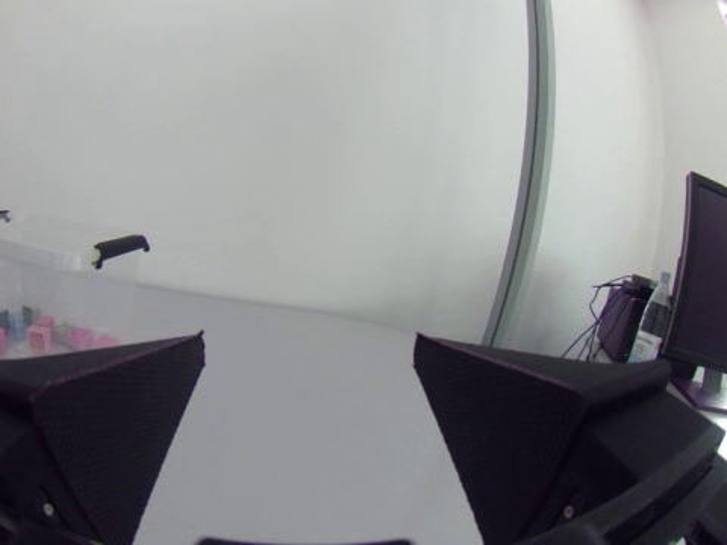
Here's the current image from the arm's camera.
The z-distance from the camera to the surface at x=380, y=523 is 25.2 cm.
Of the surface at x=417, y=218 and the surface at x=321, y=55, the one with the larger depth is the surface at x=417, y=218.
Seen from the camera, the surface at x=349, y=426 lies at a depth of 39.8 cm.
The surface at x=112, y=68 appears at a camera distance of 54.3 cm.
